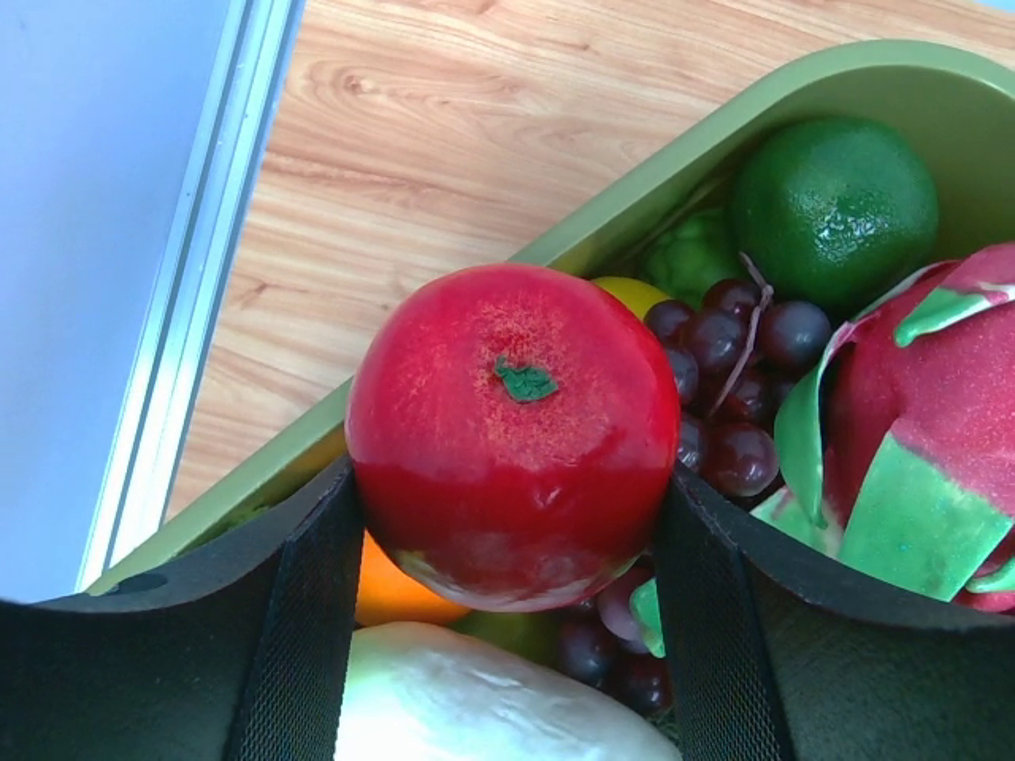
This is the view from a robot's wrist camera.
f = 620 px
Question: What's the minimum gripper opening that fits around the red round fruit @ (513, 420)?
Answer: 6.4 cm

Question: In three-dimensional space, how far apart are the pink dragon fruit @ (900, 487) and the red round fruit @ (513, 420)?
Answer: 10.0 cm

